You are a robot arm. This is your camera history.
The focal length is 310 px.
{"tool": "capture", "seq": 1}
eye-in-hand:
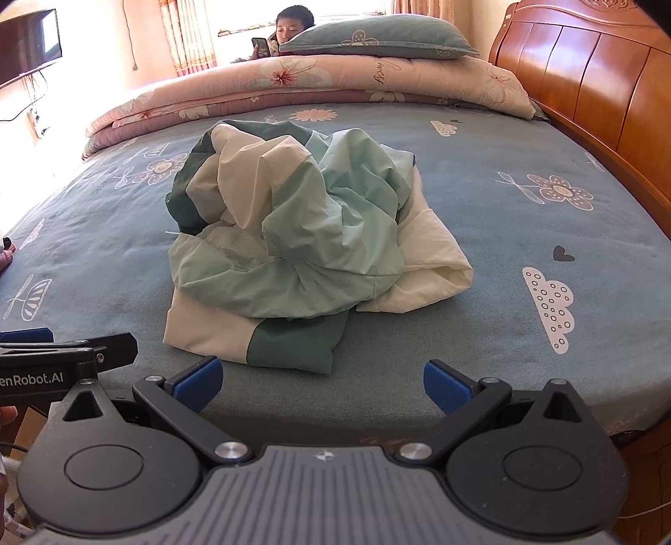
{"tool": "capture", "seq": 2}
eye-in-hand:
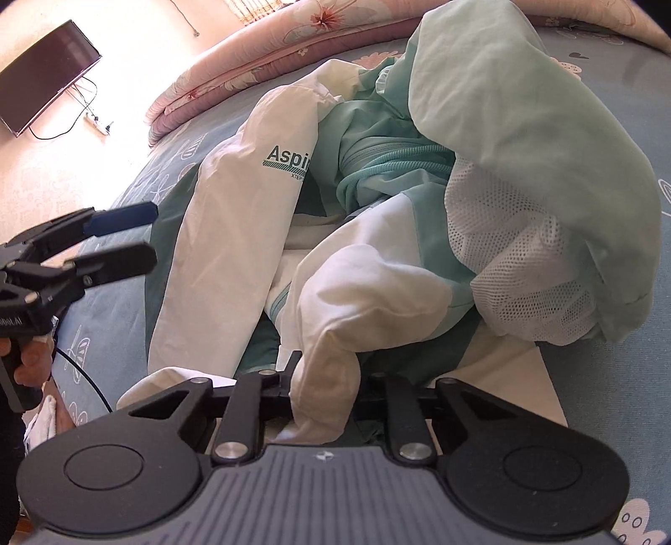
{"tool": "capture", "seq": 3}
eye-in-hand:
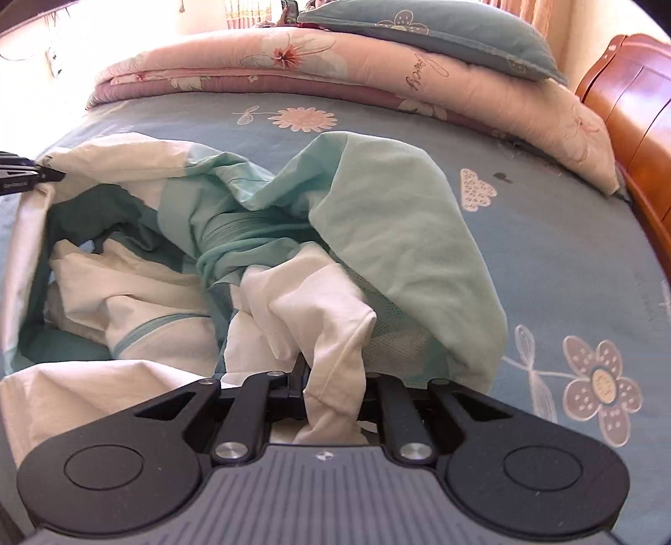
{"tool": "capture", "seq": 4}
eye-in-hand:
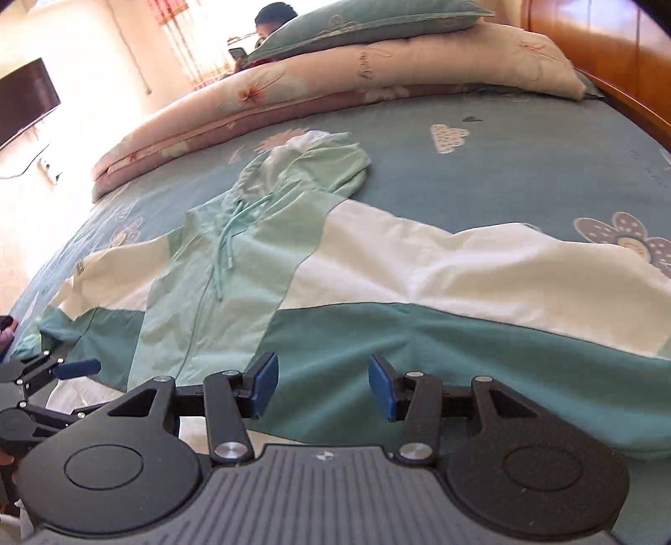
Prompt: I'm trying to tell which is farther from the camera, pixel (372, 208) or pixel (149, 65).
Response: pixel (149, 65)

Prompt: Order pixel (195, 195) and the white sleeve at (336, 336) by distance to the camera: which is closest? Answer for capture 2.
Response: the white sleeve at (336, 336)

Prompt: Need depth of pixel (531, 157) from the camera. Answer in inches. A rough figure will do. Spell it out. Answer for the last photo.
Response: fifteen inches

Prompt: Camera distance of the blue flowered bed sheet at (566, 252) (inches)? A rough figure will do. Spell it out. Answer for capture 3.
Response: fifteen inches

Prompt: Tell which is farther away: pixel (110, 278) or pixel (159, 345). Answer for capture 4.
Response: pixel (110, 278)

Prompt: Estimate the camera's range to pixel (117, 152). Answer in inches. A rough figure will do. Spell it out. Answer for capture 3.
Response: nine inches

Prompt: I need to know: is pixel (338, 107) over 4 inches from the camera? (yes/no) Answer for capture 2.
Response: yes

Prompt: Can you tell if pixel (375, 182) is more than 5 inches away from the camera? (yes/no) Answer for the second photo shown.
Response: yes

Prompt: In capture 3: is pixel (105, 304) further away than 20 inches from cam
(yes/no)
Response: no

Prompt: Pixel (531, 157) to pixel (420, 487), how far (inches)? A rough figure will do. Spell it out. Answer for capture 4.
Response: twenty inches

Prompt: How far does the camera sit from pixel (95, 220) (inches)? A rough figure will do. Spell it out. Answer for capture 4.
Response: thirty inches

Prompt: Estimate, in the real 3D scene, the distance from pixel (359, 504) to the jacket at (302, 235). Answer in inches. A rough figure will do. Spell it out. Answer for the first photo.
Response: nine inches

